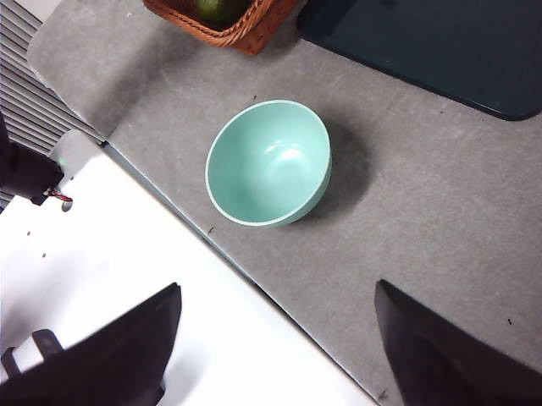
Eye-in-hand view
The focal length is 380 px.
the spot at column 341, row 161 distance from viewpoint: 36.8 centimetres.
the spot at column 188, row 247 distance from viewpoint: 40.6 centimetres.
the bowl near column 268, row 163 distance from viewpoint: 39.0 centimetres.
the spot at column 77, row 379 distance from viewpoint: 7.1 centimetres.
the spot at column 444, row 325 distance from viewpoint: 9.1 centimetres.
the spot at column 103, row 144 distance from viewpoint: 52.4 centimetres.
distance camera to the spot at column 43, row 331: 31.0 centimetres.
lens-to-spot at column 332, row 304 distance: 32.9 centimetres.
